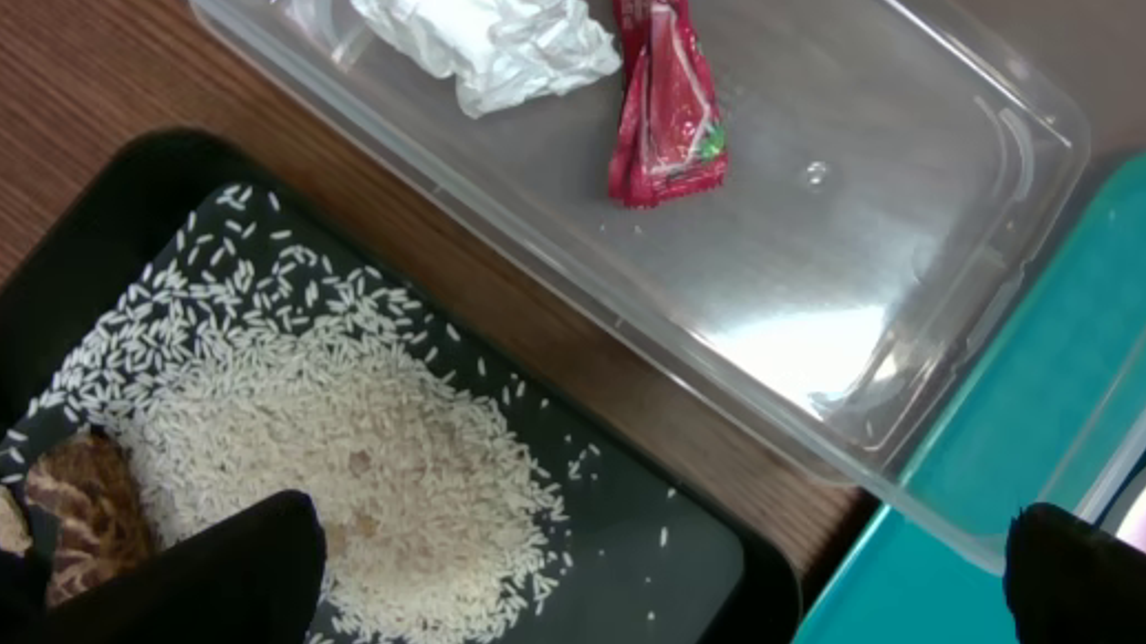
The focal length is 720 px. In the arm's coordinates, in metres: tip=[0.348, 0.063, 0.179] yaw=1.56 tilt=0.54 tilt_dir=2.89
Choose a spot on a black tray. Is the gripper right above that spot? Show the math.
Black tray: at (594, 638)
Going straight down, the gripper lands at: (597, 397)
Gap right in the image ≈ 0.000 m
Gap up in the image ≈ -0.091 m
Image right, in the arm's axes = (cos(yaw), sin(yaw)) = (cos(1.56), sin(1.56)) = (0.011, 1.000)
Image up, in the arm's axes = (-sin(yaw), cos(yaw)) = (-1.000, 0.011)
Move = gap right × image right + gap up × image up = 0.000 × (0.011, 1.000) + (-0.091) × (-1.000, 0.011) = (0.091, -0.001) m
New position = tip + move = (0.348, 0.063) + (0.091, -0.001) = (0.439, 0.062) m
Length of the move = √(0.091² + (-0.001)²) = 0.091 m
Lined up (within 0.02 m)? 0.091 ≥ 0.02, so no
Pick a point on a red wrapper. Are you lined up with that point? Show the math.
Red wrapper: at (669, 158)
Going straight down, the gripper lands at: (597, 397)
Gap right in the image ≈ 0.023 m
Gap up in the image ≈ 0.087 m
Image right, in the arm's axes = (cos(yaw), sin(yaw)) = (cos(1.56), sin(1.56)) = (0.011, 1.000)
Image up, in the arm's axes = (-sin(yaw), cos(yaw)) = (-1.000, 0.011)
Move = gap right × image right + gap up × image up = 0.023 × (0.011, 1.000) + 0.087 × (-1.000, 0.011) = (-0.087, 0.024) m
New position = tip + move = (0.348, 0.063) + (-0.087, 0.024) = (0.261, 0.087) m
Length of the move = √((-0.087)² + 0.024²) = 0.090 m
Lined up (within 0.02 m)? 0.090 ≥ 0.02, so no
